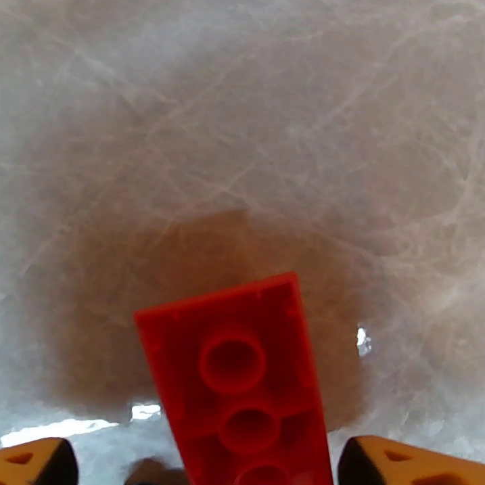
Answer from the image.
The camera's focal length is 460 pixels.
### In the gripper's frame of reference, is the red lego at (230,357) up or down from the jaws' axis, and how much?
2.2 centimeters up

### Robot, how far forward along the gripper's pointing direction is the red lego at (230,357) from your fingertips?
0.6 centimeters

